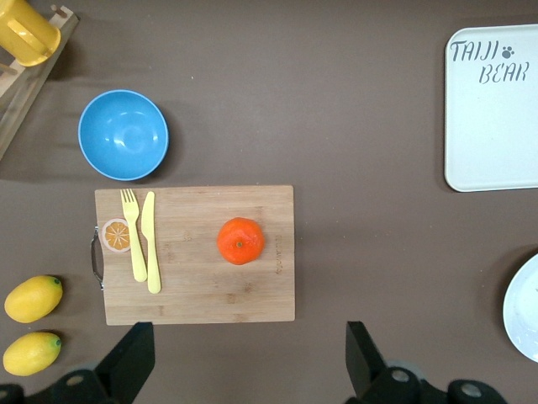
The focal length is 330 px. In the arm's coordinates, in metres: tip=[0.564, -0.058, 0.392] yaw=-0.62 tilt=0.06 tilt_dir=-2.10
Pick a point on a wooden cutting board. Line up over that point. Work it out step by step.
Wooden cutting board: pixel (206, 289)
Spot straight below the gripper: (264, 208)
Error right in the picture ≈ -0.103 m
Error up in the picture ≈ -0.138 m
Picture right, in the arm's axes = (cos(yaw), sin(yaw)) = (cos(-0.62), sin(-0.62)) = (0.814, -0.581)
Picture up, in the arm's axes = (-sin(yaw), cos(yaw)) = (0.581, 0.814)
Move = error right × picture right + error up × picture up = -0.103 × (0.814, -0.581) + (-0.138) × (0.581, 0.814) = (-0.164, -0.052) m
Target = tip + move = (0.564, -0.058) + (-0.164, -0.052) = (0.400, -0.110) m
Length of the move = √((-0.164)² + (-0.052)²) = 0.172 m
Lined up before the move (within 0.02 m)? 0.172 ≥ 0.02, so no
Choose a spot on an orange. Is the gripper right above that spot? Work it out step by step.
Orange: pixel (239, 239)
Spot straight below the gripper: (264, 208)
Error right in the picture ≈ -0.037 m
Error up in the picture ≈ -0.038 m
Picture right, in the arm's axes = (cos(yaw), sin(yaw)) = (cos(-0.62), sin(-0.62)) = (0.814, -0.581)
Picture up, in the arm's axes = (-sin(yaw), cos(yaw)) = (0.581, 0.814)
Move = error right × picture right + error up × picture up = -0.037 × (0.814, -0.581) + (-0.038) × (0.581, 0.814) = (-0.052, -0.009) m
Target = tip + move = (0.564, -0.058) + (-0.052, -0.009) = (0.512, -0.067) m
Length of the move = √((-0.052)² + (-0.009)²) = 0.053 m
Lined up (within 0.02 m)? 0.053 ≥ 0.02, so no
